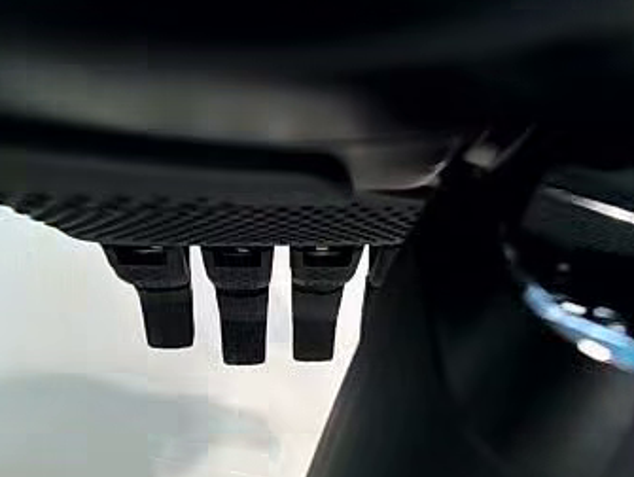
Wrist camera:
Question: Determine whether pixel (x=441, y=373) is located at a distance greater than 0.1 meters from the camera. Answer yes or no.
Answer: no

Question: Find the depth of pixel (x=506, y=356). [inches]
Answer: 2.4

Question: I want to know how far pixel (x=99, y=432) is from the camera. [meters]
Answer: 0.202

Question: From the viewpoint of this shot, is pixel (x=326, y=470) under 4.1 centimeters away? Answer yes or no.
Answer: no

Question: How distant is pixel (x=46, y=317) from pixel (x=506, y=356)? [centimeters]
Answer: 18.7

